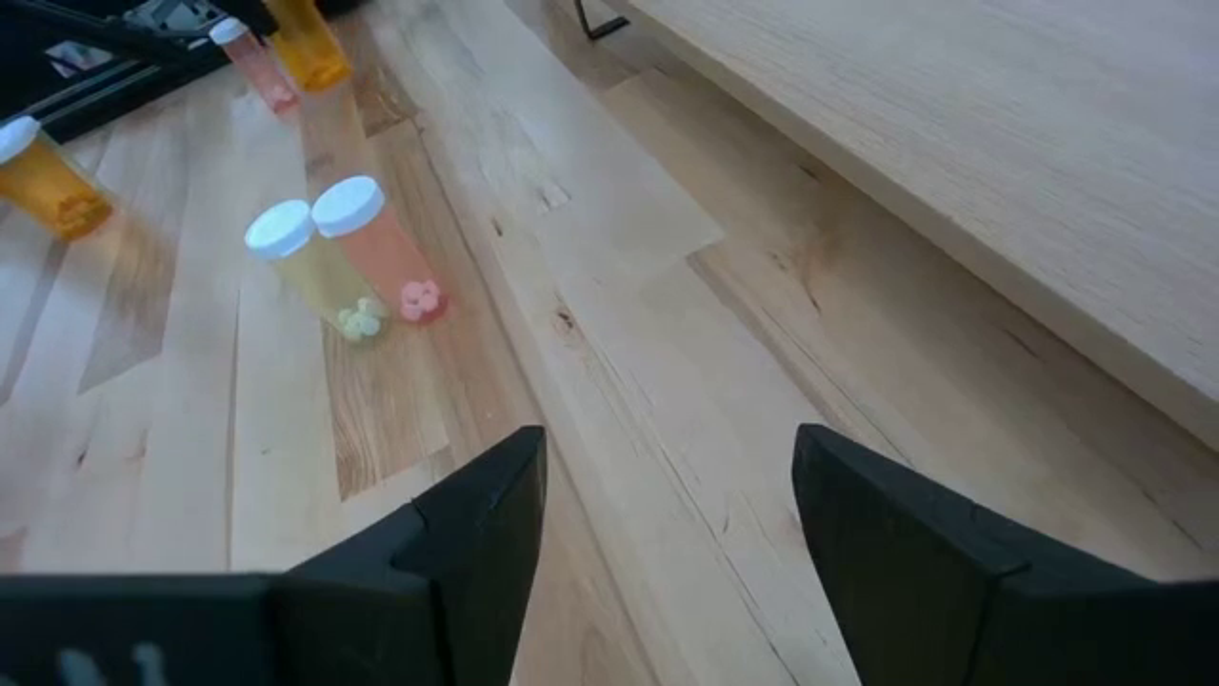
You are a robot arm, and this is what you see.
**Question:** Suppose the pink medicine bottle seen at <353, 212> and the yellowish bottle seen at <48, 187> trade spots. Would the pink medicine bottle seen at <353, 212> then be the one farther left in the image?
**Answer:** yes

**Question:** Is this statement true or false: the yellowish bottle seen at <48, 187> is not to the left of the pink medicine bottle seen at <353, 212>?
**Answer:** false

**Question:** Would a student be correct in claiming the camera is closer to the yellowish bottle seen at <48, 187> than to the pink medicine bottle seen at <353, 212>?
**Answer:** no

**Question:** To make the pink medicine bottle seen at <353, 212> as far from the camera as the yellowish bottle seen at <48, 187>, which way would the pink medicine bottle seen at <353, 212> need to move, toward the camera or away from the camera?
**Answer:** away from the camera

